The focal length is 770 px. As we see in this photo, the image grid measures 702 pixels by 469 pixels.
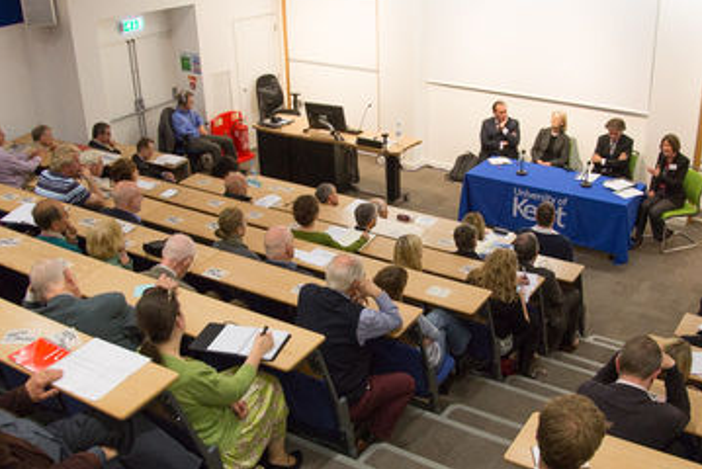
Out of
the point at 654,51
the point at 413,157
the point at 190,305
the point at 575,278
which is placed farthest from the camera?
the point at 413,157

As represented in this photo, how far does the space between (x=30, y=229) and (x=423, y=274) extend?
124 inches

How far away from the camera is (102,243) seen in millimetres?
5275

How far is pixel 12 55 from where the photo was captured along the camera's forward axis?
374 inches

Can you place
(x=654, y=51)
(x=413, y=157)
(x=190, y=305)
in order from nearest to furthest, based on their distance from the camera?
(x=190, y=305) < (x=654, y=51) < (x=413, y=157)

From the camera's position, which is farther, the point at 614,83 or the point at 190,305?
the point at 614,83

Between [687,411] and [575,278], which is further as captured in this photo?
[575,278]

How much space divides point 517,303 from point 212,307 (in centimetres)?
215

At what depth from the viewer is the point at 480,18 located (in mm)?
9911

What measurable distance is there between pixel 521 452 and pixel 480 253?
3.27 m

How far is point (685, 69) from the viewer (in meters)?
8.57

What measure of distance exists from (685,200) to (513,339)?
392 centimetres

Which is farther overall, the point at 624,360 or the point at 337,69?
the point at 337,69

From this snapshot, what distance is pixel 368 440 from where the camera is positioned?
15.6 feet

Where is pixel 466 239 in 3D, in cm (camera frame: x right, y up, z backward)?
(92, -4, -606)

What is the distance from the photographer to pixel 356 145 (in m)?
9.63

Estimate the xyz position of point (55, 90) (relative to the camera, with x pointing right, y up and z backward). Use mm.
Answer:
(-3607, 1759, -9683)

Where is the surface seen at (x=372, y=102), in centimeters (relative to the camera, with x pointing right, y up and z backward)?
(32, 190, -1116)

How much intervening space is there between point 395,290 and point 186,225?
8.05 ft

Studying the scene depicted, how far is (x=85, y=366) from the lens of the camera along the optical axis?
146 inches

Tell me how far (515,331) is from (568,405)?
2.74 m

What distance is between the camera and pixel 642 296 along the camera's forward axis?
7.56m

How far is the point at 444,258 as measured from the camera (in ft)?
20.4
